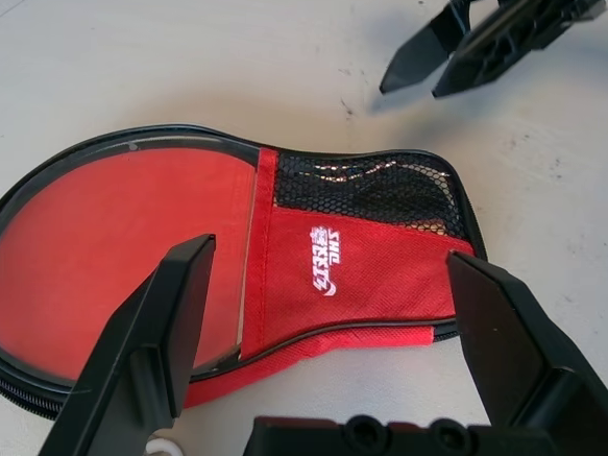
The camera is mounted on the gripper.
the white logo at <323, 261> to the surface at <214, 142> dist (millimetres): 110
the white logo at <323, 261> camera distance (millimetres): 214
sensor-to-surface at <524, 16> distance (millimetres): 217
distance camera to the surface at <297, 273> (millimetres): 212
depth to the surface at <387, 180> (millimetres): 241
